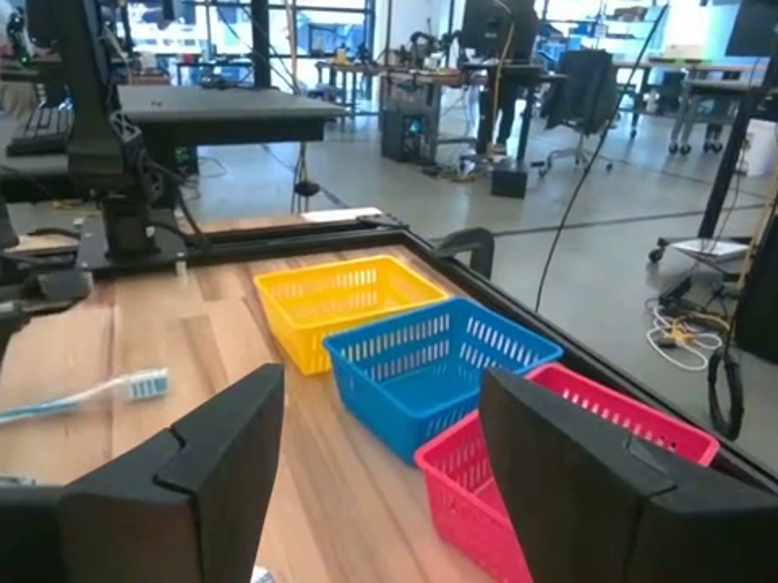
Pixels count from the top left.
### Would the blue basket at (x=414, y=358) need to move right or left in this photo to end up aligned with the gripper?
left

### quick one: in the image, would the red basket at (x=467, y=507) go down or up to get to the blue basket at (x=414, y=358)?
up

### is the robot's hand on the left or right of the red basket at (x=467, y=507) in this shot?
left

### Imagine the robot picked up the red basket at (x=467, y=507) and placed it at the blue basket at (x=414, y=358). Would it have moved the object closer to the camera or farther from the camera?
farther

